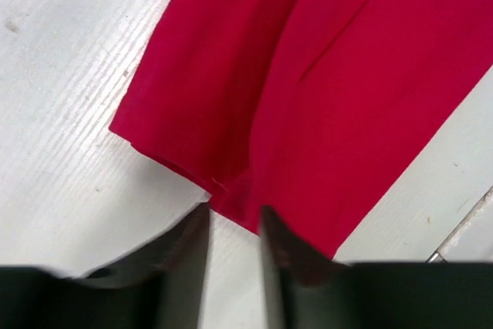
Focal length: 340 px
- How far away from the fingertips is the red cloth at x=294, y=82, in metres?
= 0.104
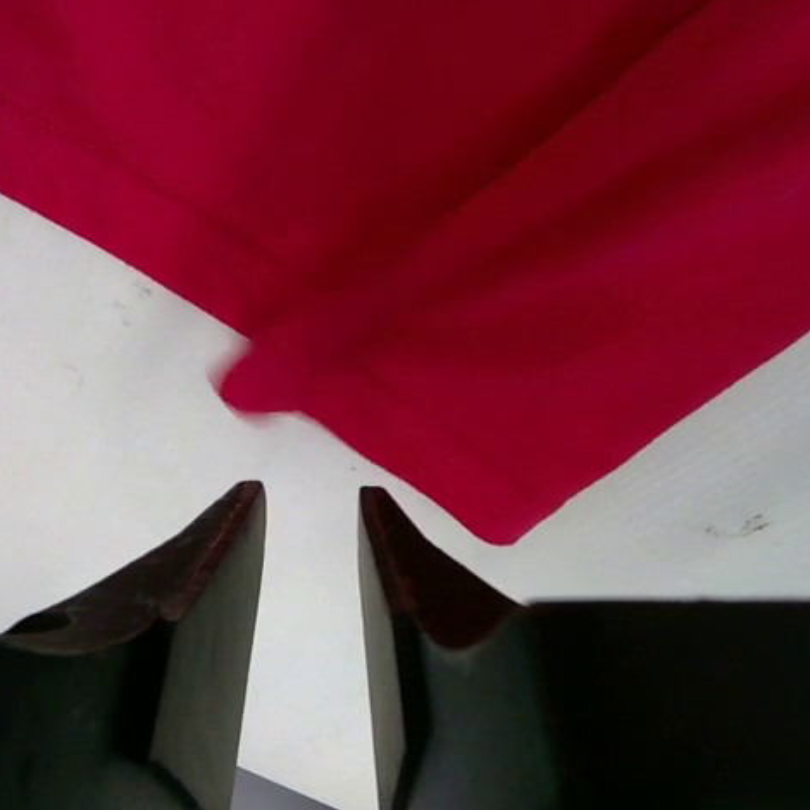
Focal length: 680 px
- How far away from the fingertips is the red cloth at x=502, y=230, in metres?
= 0.073
